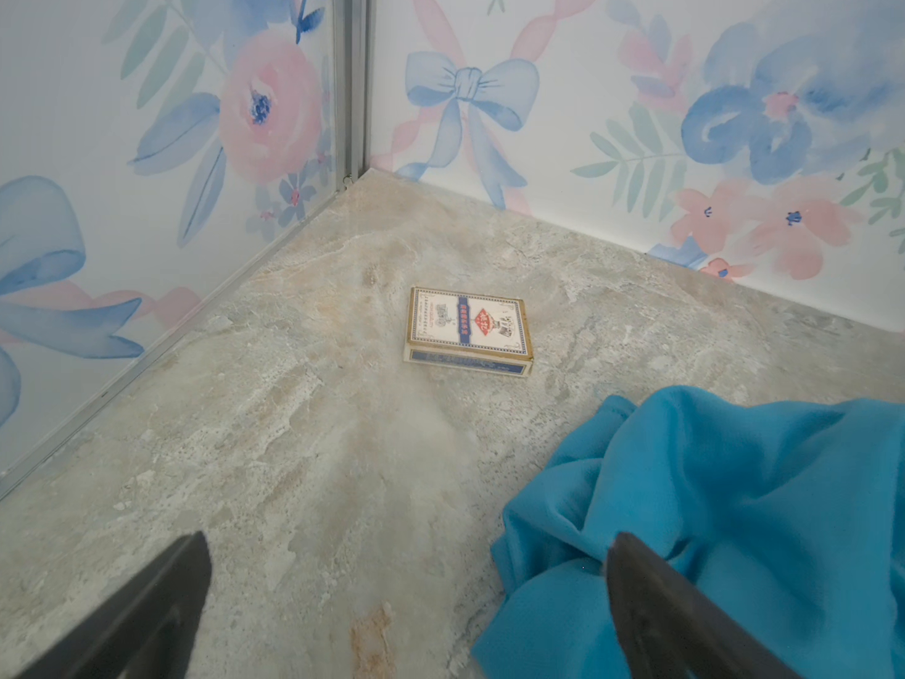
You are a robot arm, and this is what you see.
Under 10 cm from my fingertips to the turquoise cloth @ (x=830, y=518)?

no

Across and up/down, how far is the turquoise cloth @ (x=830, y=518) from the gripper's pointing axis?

right by 14.1 cm and down by 2.9 cm

